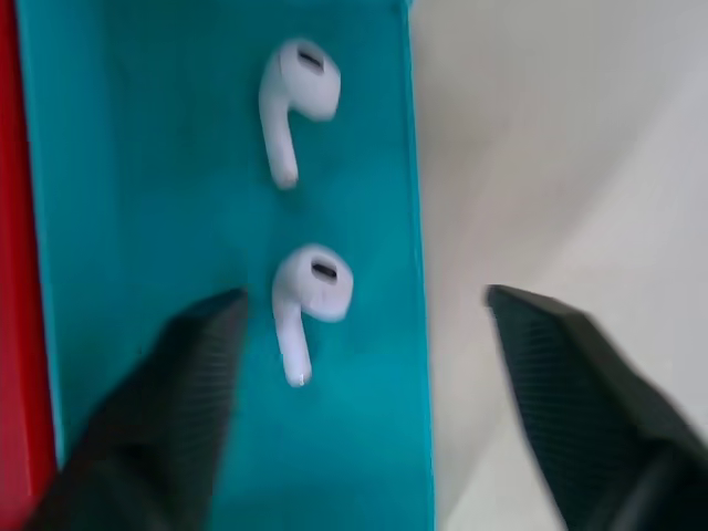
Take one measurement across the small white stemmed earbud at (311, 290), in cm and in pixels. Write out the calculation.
Physical size ≈ 3.2 cm
Edges: (280, 347), (333, 253)
Size in the image = √((333 − 280)² + (347 − 253)²) = 108 px
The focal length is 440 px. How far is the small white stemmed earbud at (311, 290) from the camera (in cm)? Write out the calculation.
Depth = focal length × physical size / size in the image = 440 × 3.2 / 108 = 13.0 cm
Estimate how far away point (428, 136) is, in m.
0.139
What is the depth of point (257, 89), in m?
0.132
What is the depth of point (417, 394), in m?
0.135
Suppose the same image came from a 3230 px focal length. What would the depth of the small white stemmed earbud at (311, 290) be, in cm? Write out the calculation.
Depth = focal length × physical size / size in the image = 3230 × 3.2 / 108 = 95.7 cm
